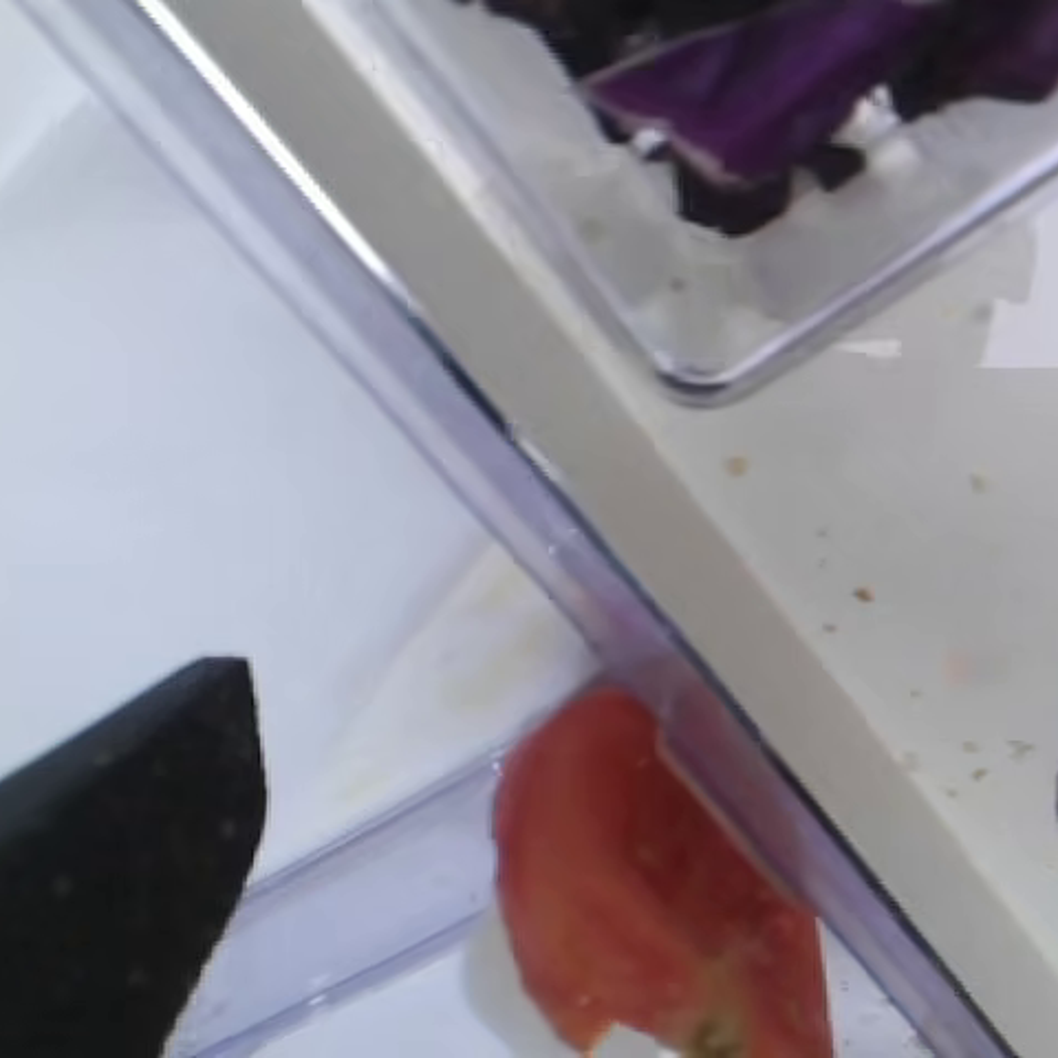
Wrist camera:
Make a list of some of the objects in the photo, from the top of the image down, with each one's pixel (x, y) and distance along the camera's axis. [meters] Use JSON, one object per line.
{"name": "purple cabbage piece", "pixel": [746, 102], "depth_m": 0.139}
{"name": "purple cabbage piece", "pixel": [741, 212], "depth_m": 0.156}
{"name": "clear plastic tray", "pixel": [400, 898], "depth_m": 0.231}

